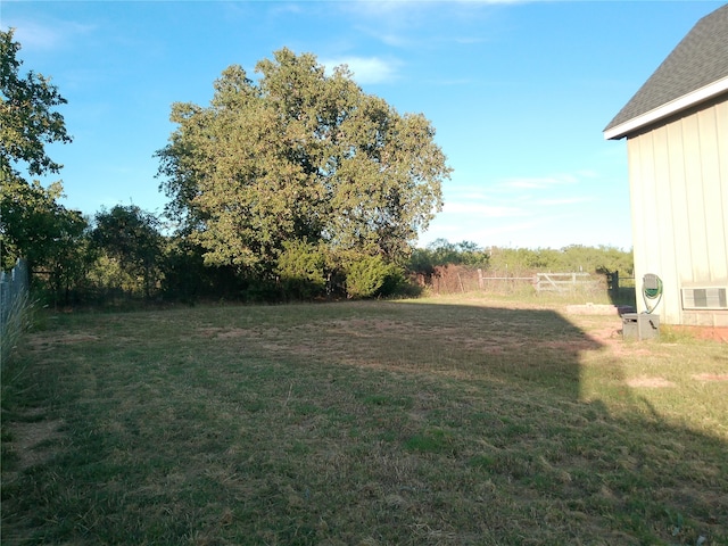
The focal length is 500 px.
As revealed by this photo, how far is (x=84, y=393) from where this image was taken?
572cm

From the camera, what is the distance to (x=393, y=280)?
945 inches

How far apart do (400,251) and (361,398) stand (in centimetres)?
2015

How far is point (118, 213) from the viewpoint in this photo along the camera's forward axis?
20.5m

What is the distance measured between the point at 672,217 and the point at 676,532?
7.80 metres

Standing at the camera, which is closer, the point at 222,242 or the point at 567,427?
the point at 567,427

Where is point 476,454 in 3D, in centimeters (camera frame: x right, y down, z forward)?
(81, 131, 363)

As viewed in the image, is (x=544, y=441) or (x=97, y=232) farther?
(x=97, y=232)

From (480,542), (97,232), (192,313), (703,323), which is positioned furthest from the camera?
(97,232)

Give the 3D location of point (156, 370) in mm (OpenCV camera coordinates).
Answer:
(-2902, 1360, 7035)

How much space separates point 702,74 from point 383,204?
15.6 meters

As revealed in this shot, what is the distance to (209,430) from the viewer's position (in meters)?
4.22

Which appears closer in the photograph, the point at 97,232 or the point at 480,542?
the point at 480,542

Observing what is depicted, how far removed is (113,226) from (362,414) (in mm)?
18946

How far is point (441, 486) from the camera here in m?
3.11

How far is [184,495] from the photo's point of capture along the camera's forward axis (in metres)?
3.01

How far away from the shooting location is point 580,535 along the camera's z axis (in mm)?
2514

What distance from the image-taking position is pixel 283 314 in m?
15.4

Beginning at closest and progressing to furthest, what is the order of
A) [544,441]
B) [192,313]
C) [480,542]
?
[480,542] → [544,441] → [192,313]

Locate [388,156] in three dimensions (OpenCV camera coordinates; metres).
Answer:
(1.17, -5.56, 23.98)

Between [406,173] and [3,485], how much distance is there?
2169 cm

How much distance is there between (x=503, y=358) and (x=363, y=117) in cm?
1876

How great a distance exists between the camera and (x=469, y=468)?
3381mm
